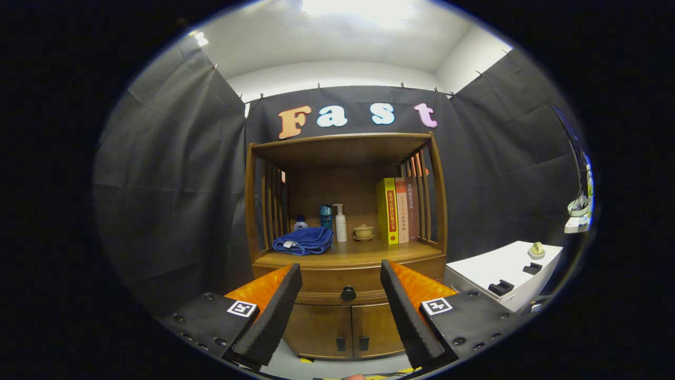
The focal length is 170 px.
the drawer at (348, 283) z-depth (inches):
16.9
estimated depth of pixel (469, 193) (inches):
47.6
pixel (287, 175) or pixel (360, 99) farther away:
pixel (360, 99)
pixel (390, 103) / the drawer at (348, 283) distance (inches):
65.5
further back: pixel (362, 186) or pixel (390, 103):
pixel (390, 103)
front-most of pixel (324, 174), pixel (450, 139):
pixel (324, 174)
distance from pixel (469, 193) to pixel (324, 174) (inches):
48.8
